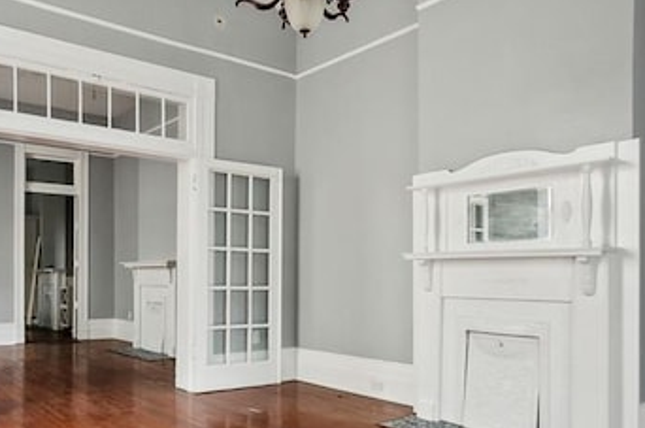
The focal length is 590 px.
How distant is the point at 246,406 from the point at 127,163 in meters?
5.46

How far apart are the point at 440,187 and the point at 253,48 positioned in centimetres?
253

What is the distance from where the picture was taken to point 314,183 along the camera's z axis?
599 centimetres

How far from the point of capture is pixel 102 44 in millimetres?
4806

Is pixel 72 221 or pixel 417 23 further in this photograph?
pixel 72 221

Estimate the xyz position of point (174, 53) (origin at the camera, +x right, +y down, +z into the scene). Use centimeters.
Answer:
(-134, -143, 530)

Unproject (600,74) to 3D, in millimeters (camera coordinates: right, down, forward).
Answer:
(1644, -825, 3895)

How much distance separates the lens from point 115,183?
9270 millimetres

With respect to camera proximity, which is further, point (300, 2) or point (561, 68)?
point (561, 68)

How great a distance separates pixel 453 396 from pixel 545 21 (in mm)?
2603

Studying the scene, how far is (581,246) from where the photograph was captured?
3.71m

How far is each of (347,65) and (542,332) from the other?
10.1 feet

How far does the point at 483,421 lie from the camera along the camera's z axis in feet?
13.4

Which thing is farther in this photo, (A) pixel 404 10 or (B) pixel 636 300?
(A) pixel 404 10

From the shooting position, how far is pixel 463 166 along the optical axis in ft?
14.8

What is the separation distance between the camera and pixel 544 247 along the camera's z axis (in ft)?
12.6

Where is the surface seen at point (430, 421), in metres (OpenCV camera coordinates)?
(0.77, 1.51, 4.34)

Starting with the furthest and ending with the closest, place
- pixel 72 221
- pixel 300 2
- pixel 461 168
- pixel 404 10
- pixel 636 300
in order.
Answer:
pixel 72 221
pixel 404 10
pixel 461 168
pixel 636 300
pixel 300 2

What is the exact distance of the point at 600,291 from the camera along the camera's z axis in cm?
367

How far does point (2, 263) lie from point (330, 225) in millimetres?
5271

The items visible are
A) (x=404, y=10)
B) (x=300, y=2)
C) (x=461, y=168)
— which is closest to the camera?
(x=300, y=2)

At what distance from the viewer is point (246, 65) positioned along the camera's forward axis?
19.2ft

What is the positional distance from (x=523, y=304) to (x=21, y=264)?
23.2ft
